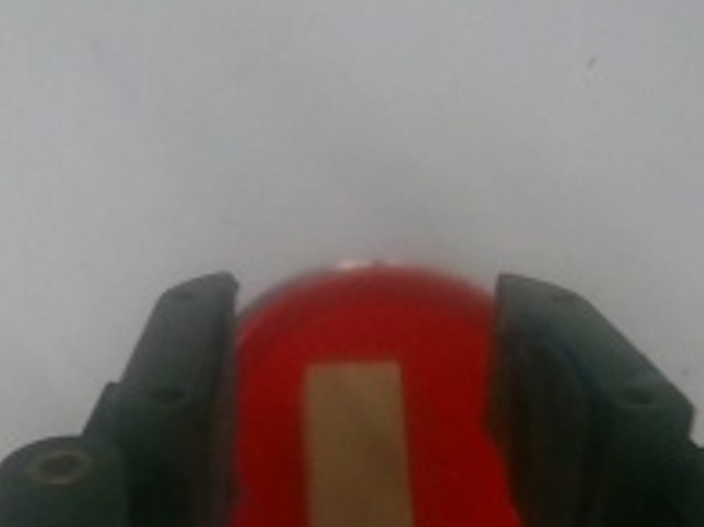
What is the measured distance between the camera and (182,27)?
0.632 ft

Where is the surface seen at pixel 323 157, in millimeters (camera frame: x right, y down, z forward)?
(-7, -24, 183)

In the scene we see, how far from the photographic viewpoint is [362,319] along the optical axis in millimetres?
154

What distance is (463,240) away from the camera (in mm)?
178

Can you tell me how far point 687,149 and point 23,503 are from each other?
0.177m

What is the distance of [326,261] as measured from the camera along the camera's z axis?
0.172 m

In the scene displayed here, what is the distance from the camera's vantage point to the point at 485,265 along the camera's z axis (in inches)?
6.94

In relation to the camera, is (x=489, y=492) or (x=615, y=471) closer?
(x=615, y=471)

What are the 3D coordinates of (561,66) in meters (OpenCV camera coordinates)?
(0.051, -0.048, 0.201)

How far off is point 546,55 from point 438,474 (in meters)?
0.112

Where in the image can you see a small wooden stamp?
[362,478]

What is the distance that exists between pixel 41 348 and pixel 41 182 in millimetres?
39

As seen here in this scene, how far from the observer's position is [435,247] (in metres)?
0.177

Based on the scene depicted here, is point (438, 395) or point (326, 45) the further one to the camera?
point (326, 45)

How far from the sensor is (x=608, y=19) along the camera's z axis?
20.9cm

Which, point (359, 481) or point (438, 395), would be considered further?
point (438, 395)

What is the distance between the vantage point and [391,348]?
153mm

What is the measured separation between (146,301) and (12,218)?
0.035 m
